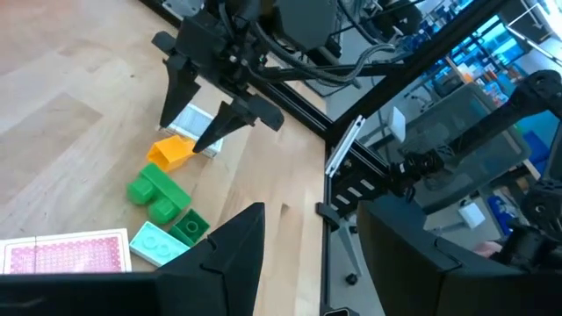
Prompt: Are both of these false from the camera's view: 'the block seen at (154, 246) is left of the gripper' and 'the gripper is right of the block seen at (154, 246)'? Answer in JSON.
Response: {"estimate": "no"}

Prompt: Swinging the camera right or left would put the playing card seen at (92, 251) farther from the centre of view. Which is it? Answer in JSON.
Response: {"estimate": "right"}

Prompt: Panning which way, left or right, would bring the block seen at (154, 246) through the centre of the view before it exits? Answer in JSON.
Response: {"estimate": "left"}

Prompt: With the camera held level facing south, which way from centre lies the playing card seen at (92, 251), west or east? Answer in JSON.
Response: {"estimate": "east"}

